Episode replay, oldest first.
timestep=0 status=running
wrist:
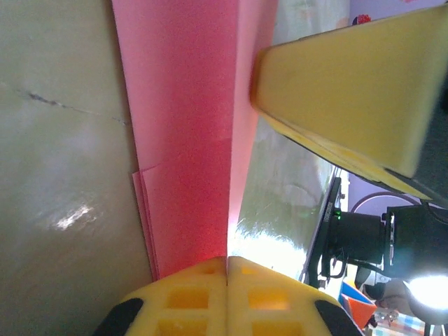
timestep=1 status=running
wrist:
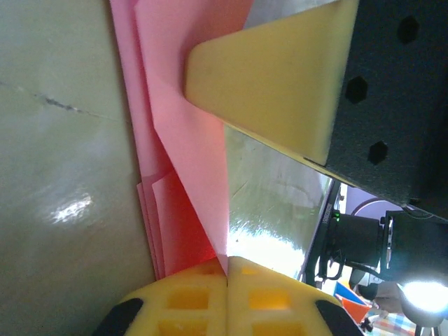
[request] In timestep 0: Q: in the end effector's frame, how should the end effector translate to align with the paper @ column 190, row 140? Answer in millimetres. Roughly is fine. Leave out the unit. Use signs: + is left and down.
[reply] [11, -41]
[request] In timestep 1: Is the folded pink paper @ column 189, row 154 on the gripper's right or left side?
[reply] left
